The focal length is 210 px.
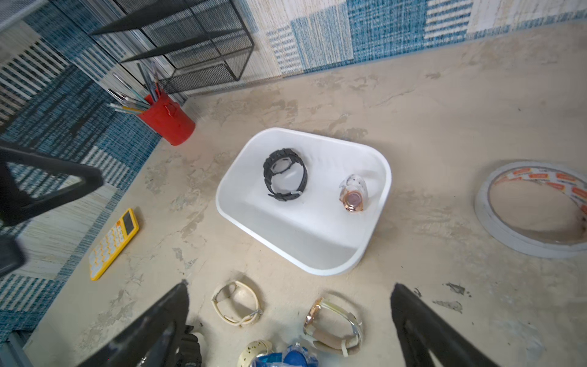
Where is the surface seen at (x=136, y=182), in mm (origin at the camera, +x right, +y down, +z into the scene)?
(-446, 2, 598)

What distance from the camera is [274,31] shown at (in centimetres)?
50.8

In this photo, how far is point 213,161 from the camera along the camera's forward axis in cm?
50.3

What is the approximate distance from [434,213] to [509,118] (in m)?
0.170

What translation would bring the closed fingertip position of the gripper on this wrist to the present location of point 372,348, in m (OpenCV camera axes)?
(0.089, 0.118, 0.128)

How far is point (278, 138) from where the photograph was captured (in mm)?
371

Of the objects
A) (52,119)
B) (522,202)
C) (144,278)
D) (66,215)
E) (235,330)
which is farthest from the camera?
(66,215)

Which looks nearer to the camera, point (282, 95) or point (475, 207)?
point (475, 207)

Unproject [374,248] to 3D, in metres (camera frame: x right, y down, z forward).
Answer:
(0.110, 0.081, 0.269)

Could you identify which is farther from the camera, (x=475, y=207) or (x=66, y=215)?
(x=66, y=215)

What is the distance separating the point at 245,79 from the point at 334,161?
46.3cm

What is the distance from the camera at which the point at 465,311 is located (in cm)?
20.9

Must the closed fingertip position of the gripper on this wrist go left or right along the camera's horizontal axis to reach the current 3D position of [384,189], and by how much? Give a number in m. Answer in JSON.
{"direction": "right", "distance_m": 0.106}

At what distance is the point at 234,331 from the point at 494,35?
0.652 meters

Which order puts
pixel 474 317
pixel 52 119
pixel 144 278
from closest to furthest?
pixel 474 317, pixel 144 278, pixel 52 119

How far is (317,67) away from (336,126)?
9.00 inches

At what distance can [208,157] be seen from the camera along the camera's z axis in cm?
51.8

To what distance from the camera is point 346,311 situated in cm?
24.5

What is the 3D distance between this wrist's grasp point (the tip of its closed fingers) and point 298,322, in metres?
0.204

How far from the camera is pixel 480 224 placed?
23.9 cm

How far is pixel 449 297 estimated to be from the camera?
8.62 inches

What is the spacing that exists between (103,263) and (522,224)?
0.718 meters

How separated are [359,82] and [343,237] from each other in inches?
12.36

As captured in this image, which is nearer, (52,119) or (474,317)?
(474,317)

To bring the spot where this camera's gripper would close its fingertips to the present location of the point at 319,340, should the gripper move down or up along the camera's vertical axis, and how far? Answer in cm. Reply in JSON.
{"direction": "down", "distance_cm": 12.3}

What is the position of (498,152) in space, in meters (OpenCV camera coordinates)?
(0.274, -0.036, 0.269)

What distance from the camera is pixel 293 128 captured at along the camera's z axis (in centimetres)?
44.9
